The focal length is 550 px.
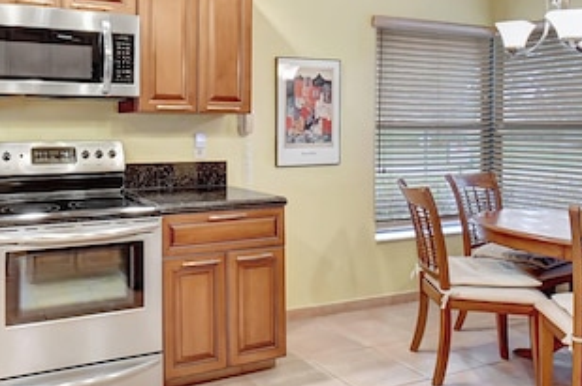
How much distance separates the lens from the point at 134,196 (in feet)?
9.53

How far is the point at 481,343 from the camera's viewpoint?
3.83m

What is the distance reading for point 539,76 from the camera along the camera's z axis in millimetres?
4588

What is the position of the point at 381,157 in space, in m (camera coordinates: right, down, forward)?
(0.62, -0.28, 4.30)

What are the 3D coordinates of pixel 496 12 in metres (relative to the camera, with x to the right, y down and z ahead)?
(1.60, -1.48, 4.75)

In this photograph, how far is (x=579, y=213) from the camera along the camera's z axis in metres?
2.38

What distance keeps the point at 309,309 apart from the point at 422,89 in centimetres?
188

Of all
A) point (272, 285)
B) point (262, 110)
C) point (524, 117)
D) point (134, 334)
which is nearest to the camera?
point (134, 334)

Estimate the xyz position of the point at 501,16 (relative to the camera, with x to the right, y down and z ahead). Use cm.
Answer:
(162, -144, 472)

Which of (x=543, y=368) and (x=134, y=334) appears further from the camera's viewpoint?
(x=543, y=368)

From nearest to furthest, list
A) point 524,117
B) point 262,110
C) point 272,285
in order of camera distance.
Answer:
1. point 272,285
2. point 262,110
3. point 524,117

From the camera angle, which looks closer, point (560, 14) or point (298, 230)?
point (560, 14)

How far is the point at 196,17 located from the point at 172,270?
4.49 ft

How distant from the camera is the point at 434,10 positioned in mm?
4395

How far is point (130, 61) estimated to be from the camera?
2.67m

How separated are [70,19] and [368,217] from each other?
261 centimetres

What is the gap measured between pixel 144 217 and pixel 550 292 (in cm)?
231

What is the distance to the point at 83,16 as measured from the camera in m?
2.48

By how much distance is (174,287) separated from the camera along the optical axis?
2.68 m

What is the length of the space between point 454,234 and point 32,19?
3615mm

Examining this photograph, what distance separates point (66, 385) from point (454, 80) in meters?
3.67

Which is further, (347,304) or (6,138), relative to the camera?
(347,304)

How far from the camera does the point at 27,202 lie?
2554 mm
